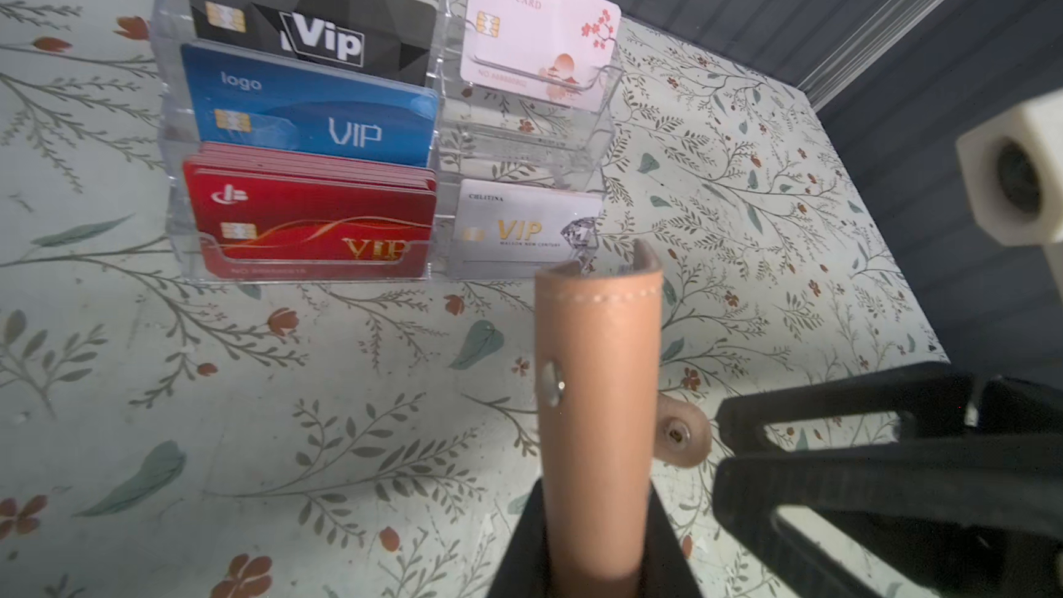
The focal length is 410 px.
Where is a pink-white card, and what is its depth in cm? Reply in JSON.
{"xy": [538, 40], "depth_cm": 22.4}
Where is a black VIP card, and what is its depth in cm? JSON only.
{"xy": [268, 4], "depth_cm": 16.4}
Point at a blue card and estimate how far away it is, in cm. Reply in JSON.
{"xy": [264, 101], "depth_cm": 16.7}
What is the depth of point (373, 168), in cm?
18.4
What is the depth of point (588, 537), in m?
0.065
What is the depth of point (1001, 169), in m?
0.107
